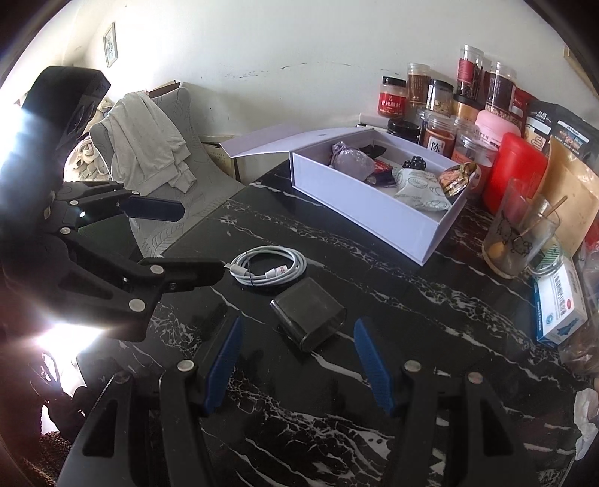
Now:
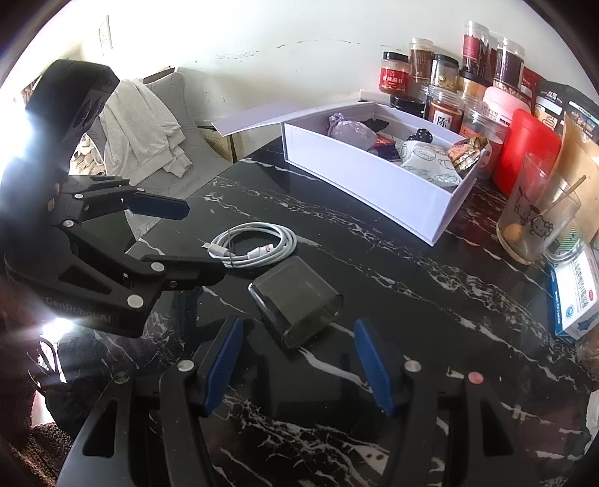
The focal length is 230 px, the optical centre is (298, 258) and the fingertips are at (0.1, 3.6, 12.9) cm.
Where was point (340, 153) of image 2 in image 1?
[342, 183]
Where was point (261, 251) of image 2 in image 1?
[276, 271]
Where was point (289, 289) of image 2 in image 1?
[303, 304]
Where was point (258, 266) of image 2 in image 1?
[274, 284]
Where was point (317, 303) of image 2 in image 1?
[327, 316]
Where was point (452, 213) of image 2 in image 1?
[441, 235]
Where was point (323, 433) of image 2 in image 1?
[333, 421]
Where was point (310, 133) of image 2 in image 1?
[316, 164]
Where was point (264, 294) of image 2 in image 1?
[283, 308]
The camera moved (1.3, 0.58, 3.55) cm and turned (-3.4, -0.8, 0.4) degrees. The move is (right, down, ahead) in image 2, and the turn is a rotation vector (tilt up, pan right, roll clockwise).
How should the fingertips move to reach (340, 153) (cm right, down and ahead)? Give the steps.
In image 1: (342, 183)
Lens distortion: too large to triangulate
Estimated depth ≈ 22.7 cm
Right of the camera ≈ 4.6 cm
Down from the camera ≈ -11.4 cm
Offset = (right, down, depth) − fingertips = (4.6, -11.4, 22.7) − (0.1, 3.6, 12.9) = (4.5, -15.0, 9.8) cm
Between the fingers? no
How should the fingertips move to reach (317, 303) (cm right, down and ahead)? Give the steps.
In image 1: (327, 316)
Lens distortion: too large to triangulate
Estimated depth ≈ 13.0 cm
Right of the camera = (x − centre x) × depth ÷ focal length = (317 − 298) × 13.0 ÷ 230 = 1.1 cm
Down from the camera = (y − centre y) × depth ÷ focal length = (303 − 258) × 13.0 ÷ 230 = 2.5 cm
Offset = (right, down, depth) − fingertips = (1.1, 2.5, 13.0) − (0.1, 3.6, 12.9) = (1.0, -1.1, 0.1) cm
Between the fingers? maybe
